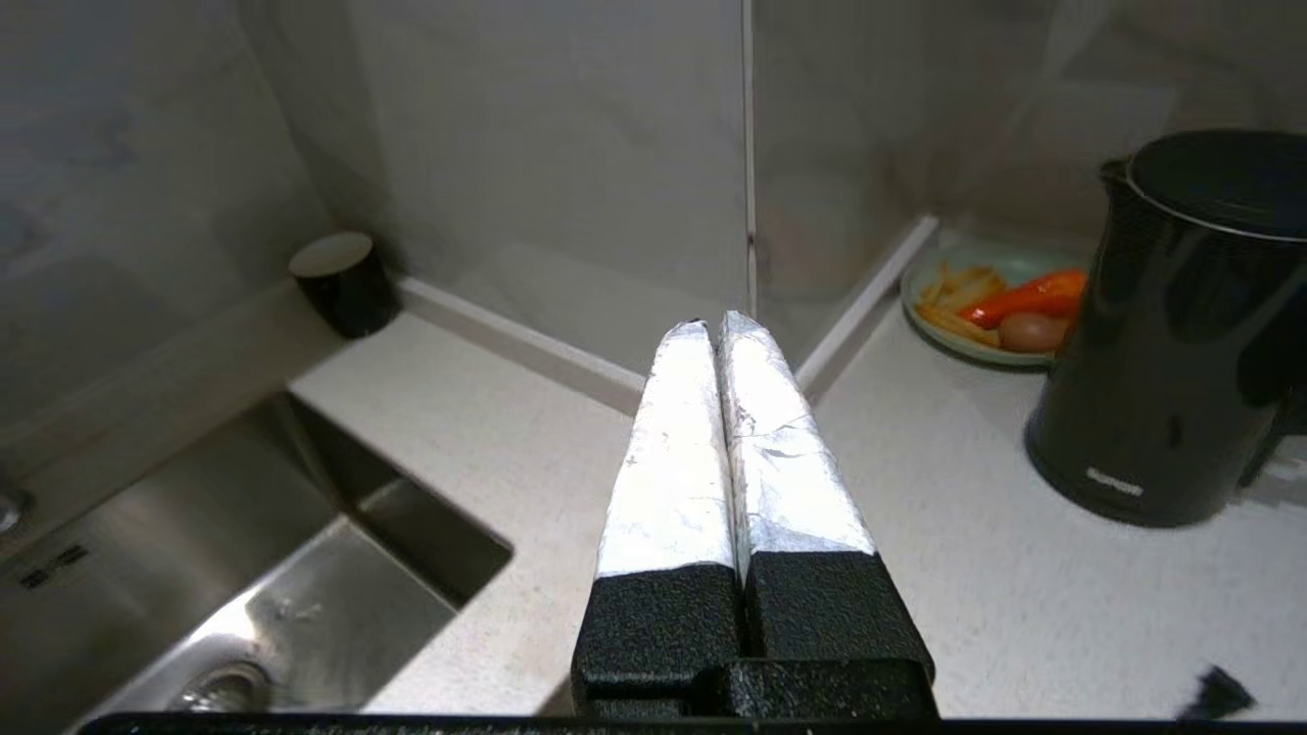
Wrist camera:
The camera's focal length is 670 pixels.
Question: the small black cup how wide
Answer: approximately 8.7 centimetres

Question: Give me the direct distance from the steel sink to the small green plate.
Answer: approximately 85.7 centimetres

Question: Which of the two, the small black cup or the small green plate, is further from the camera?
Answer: the small black cup

